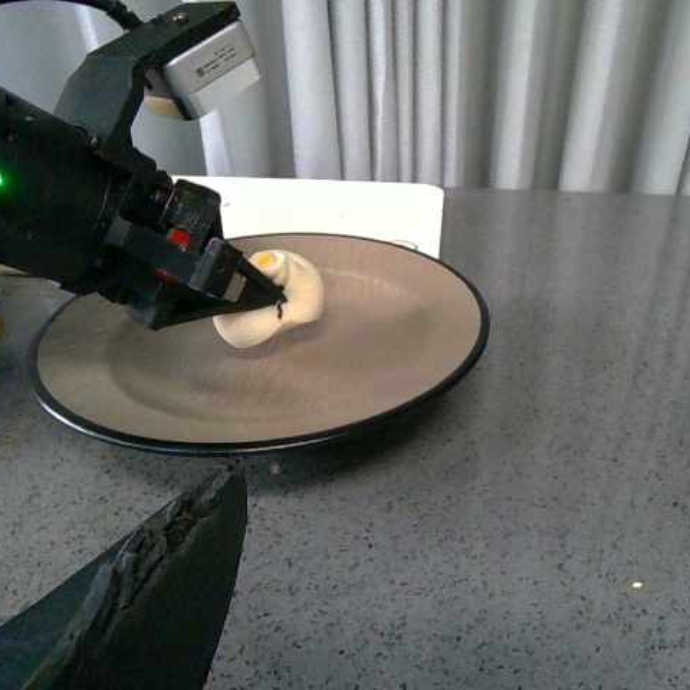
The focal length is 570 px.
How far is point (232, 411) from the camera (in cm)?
27.9
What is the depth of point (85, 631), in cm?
6.2
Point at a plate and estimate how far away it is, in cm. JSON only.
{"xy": [401, 329], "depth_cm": 33.5}
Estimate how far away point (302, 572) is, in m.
0.221
